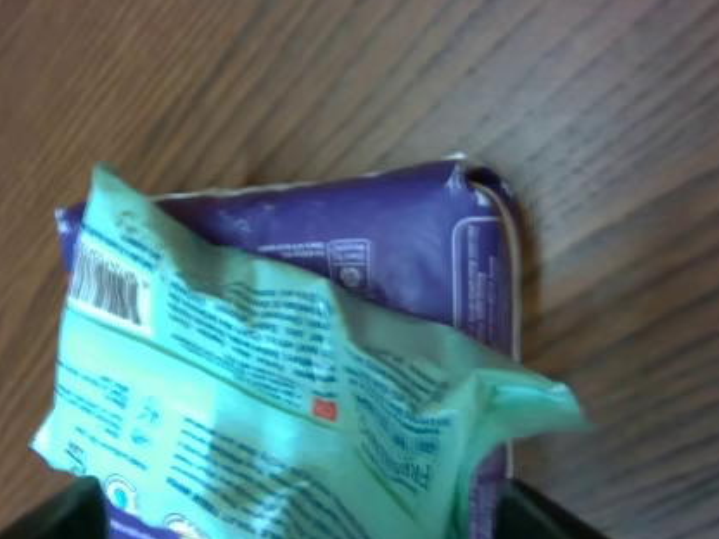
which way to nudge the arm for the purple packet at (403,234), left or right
right
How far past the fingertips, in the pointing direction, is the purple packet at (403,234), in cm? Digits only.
6.1
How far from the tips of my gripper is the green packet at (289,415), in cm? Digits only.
2.7
